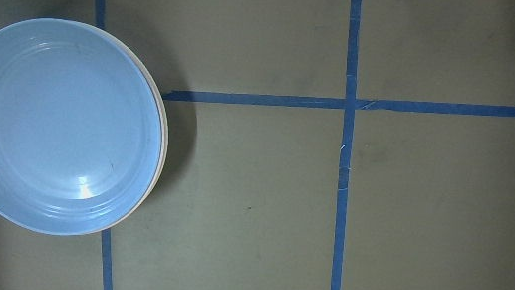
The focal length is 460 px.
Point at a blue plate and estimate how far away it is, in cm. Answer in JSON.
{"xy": [70, 123], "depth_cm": 46.6}
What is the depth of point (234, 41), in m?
0.444
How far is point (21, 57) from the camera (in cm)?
44.5
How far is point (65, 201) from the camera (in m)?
0.477
